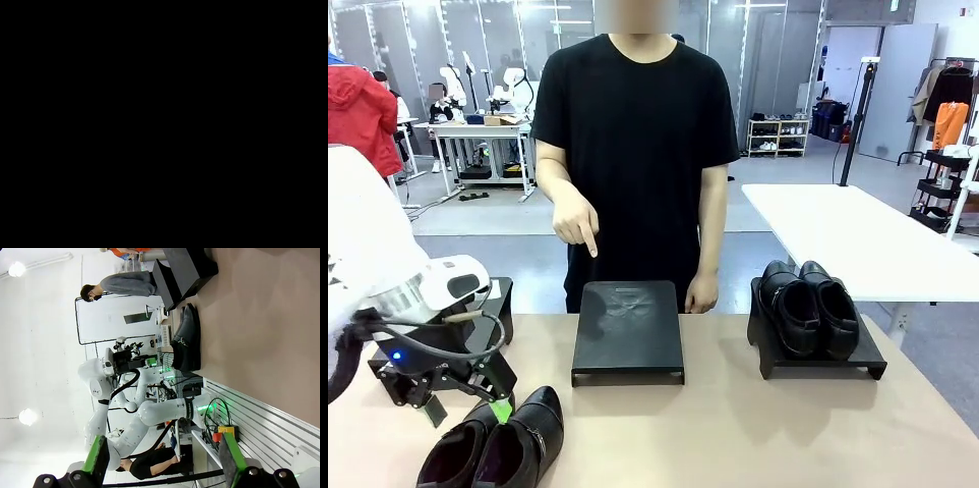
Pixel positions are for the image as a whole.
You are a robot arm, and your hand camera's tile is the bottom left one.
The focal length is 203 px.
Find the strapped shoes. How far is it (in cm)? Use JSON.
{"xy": [187, 339], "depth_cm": 75.4}
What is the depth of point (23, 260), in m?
3.84
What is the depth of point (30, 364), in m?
4.52
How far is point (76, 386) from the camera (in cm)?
490.7
